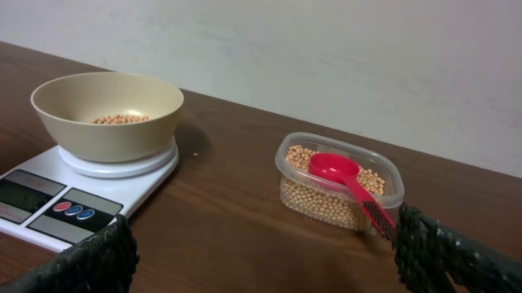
Where does the bowl at 77,98 sit, left or right, with respect to the gripper?
Answer:
Left.
Where does the white digital scale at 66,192 sit, left or right, with respect to the gripper?
Answer:
Left.
Where does the scoop at 332,167 sit, left or right, with respect to the gripper?
Answer:
Right.
Robot, how far forward along the gripper's pointing direction is the scoop at 332,167 from your fingertips?
Answer:
24.1 cm.
Is the gripper going to be short of the white digital scale even after moving 29 cm in the direction it points? True or false?
Answer:
False.
How far forward is the bowl at 77,98, measured from the fingertips along where the gripper points?
Answer:
28.0 cm.
